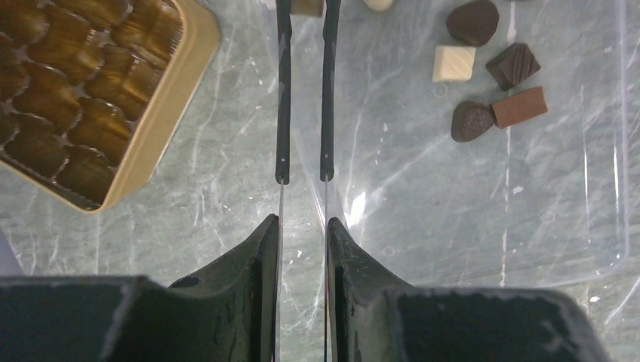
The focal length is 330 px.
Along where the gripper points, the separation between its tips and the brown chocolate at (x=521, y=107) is 12 cm.
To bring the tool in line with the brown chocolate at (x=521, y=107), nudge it right.
